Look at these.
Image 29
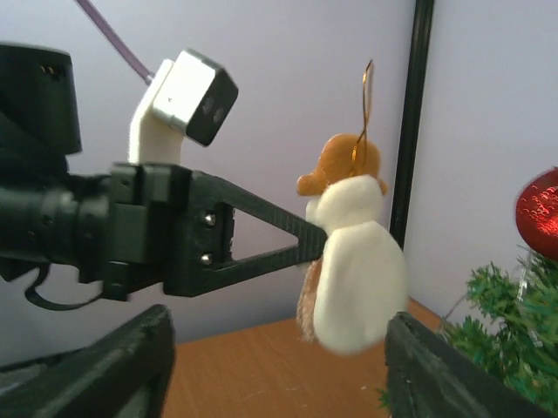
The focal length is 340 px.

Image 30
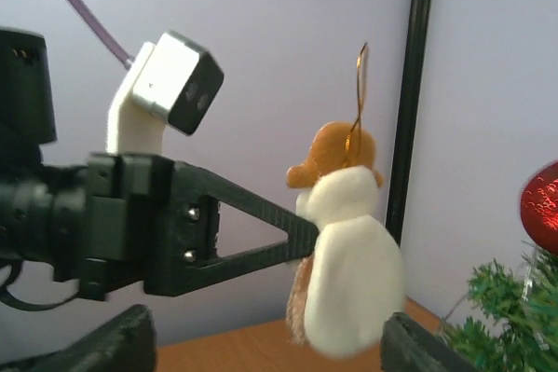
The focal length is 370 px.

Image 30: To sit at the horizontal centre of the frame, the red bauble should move left.
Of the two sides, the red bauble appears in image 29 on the right.
